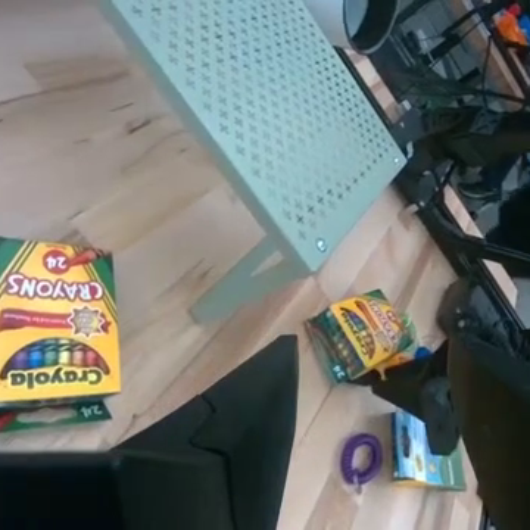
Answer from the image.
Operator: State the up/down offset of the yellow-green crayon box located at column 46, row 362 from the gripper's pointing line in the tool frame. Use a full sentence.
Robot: In the end effector frame, the vertical misalignment between the approach axis and the yellow-green crayon box located at column 46, row 362 is 8.7 centimetres down.
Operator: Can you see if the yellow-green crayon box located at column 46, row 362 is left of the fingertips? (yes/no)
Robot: Yes
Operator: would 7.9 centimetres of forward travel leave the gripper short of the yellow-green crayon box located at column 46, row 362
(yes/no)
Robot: Yes
